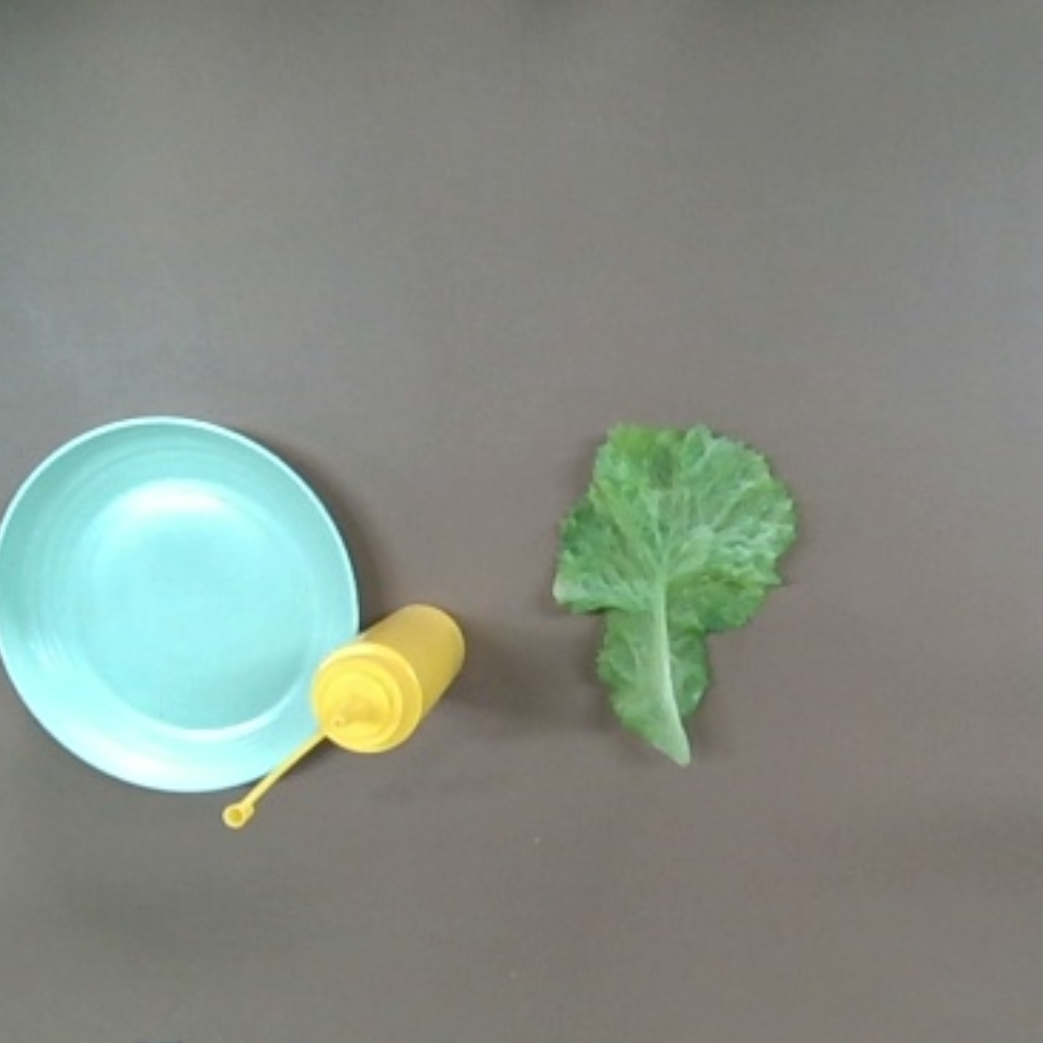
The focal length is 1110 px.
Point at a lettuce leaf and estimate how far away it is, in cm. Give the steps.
Position in the image: (679, 531)
Edges: (605, 679), (728, 441)
Size in pixels = √((728 − 605)² + (679 − 441)²) = 268 px
Physical size ≈ 13.9 cm
Distance = focal length × physical size ÷ size in pixels = 1110 × 13.9 ÷ 268 = 57.6 cm
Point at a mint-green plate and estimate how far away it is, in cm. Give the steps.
Position in the image: (172, 574)
Edges: (100, 767), (237, 435)
Size in pixels = √((237 − 100)² + (767 − 435)²) = 359 px
Physical size ≈ 19.7 cm
Distance = focal length × physical size ÷ size in pixels = 1110 × 19.7 ÷ 359 = 60.9 cm
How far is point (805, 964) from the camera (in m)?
0.631
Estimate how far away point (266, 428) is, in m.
0.585
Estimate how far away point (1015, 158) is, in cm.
54.1
